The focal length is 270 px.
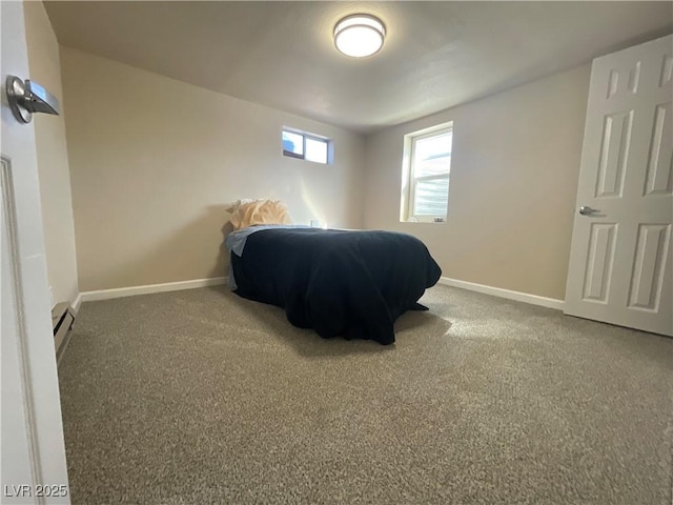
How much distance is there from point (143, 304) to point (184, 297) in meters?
0.33

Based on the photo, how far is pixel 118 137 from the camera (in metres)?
2.46

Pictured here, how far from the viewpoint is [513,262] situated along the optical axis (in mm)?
2750

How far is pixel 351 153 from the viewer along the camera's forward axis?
416 centimetres

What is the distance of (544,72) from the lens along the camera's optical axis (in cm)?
237

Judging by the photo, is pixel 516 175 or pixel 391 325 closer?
pixel 391 325

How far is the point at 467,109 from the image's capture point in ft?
9.87

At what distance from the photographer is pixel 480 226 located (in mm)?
2998

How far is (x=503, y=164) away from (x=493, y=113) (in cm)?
56

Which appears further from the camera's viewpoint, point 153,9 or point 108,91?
point 108,91

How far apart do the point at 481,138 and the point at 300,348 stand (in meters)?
2.90

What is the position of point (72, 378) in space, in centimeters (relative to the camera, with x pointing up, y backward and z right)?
(-58, -123, -122)

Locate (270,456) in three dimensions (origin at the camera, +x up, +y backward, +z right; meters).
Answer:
(-0.65, -0.85, -0.21)

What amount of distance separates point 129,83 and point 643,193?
14.3 feet

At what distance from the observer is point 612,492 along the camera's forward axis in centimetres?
76

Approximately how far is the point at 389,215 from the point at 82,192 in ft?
11.4

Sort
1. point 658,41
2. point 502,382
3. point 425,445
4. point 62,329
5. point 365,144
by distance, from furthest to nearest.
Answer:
point 365,144
point 658,41
point 62,329
point 502,382
point 425,445

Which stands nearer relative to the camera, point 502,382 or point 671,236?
point 502,382

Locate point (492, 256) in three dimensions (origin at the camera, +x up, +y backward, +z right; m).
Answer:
(-0.04, -2.91, 1.71)

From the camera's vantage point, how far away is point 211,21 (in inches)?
73.6

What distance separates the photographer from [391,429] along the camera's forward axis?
97 centimetres

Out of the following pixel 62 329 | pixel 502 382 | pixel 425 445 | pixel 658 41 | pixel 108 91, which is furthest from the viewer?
pixel 108 91

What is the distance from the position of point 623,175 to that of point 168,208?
4004 mm
